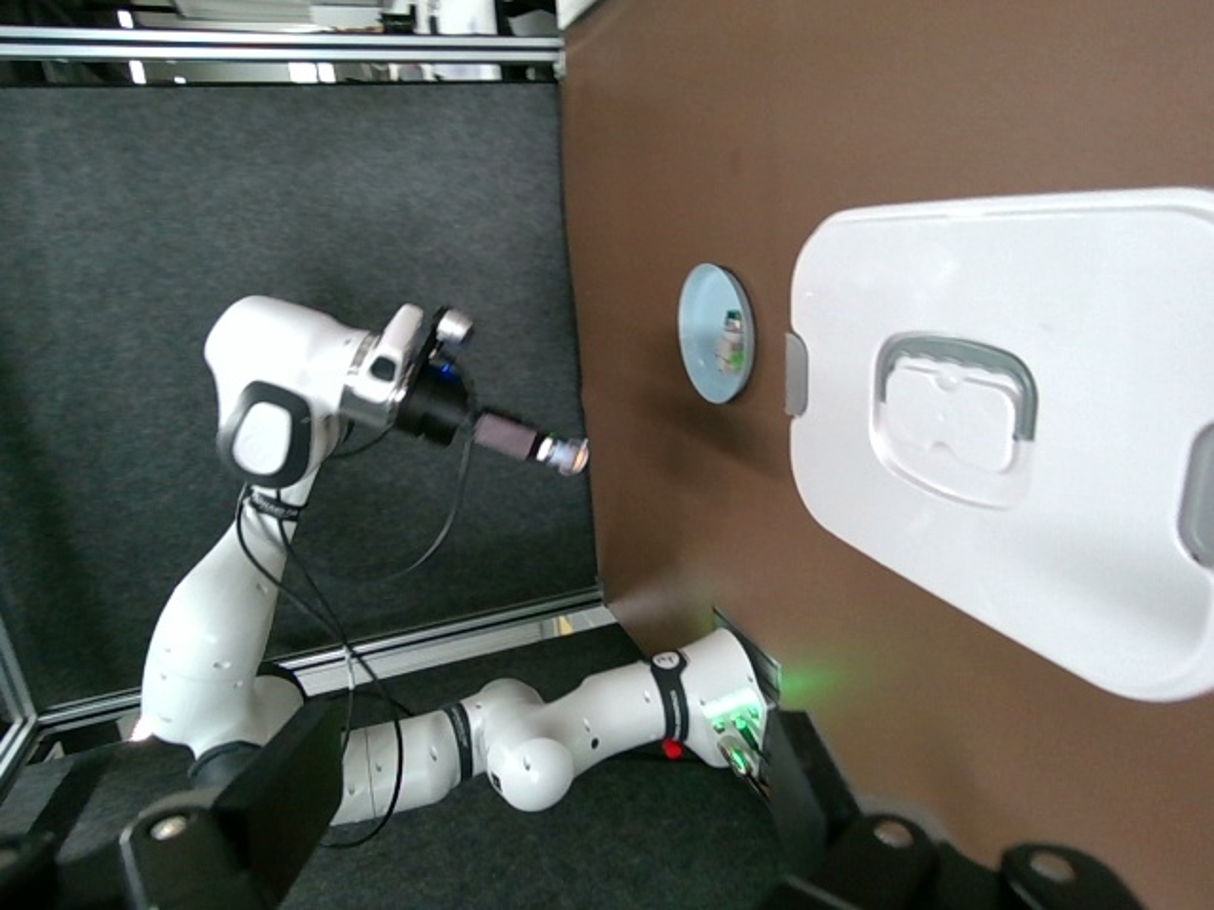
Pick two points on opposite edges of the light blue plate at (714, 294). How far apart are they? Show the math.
Real size: about 18.0 cm
Opposite edges: (717, 266), (717, 402)
Size in pixels = 402 - 266 = 136 px
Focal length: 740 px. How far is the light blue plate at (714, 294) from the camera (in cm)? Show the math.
Depth = focal length * real size / size in pixels = 740 * 18.0 / 136 = 97.9 cm
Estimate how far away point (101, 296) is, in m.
1.331
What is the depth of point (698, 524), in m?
1.159
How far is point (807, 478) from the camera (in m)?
0.579
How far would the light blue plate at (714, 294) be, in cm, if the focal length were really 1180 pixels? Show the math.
Depth = focal length * real size / size in pixels = 1180 * 18.0 / 136 = 156.2 cm
